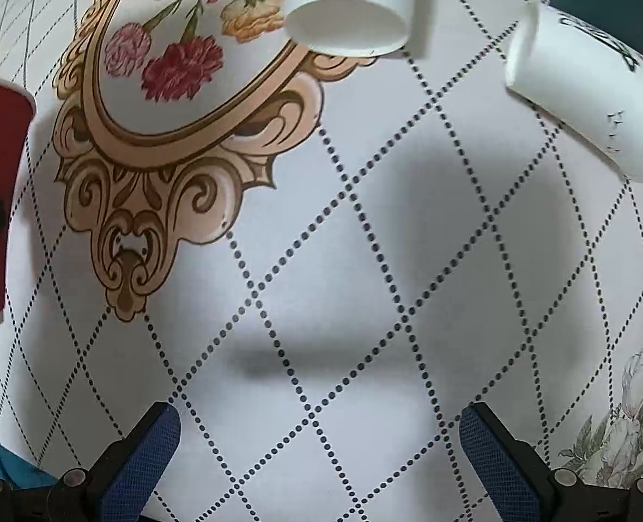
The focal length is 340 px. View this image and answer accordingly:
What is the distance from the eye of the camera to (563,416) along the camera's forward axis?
214 millimetres

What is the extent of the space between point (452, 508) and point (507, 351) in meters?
0.149

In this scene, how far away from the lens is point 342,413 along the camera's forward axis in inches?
8.75

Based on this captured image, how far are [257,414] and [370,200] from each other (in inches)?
6.80

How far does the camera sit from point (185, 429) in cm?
22.6

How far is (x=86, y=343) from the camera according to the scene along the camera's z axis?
0.231m

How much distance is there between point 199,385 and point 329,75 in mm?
251

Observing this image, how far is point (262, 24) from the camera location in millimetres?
226

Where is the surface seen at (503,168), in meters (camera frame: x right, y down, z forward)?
(0.135, -0.074, 0.219)

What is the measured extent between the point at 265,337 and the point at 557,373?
238 mm

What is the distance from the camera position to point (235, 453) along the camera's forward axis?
0.225 meters

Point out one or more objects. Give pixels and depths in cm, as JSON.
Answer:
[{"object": "round table", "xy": [350, 277], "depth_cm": 22.3}]

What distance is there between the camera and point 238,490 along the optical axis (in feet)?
0.735

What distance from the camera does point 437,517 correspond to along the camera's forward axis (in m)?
0.217

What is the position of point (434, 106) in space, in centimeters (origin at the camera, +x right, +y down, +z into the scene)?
(8.3, -11.7, 22.1)
